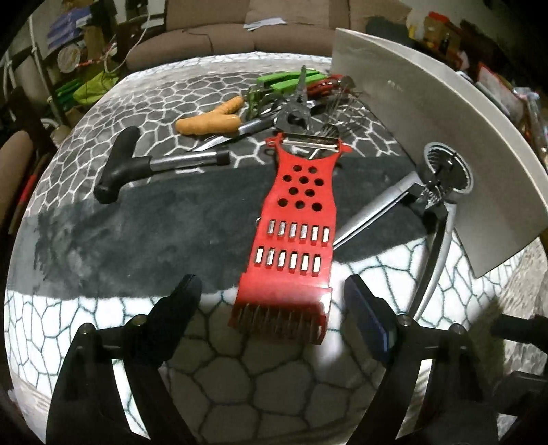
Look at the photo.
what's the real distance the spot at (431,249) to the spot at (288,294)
11.3 cm.
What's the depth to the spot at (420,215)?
15.3 cm.
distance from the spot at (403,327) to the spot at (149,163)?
19.8 cm.
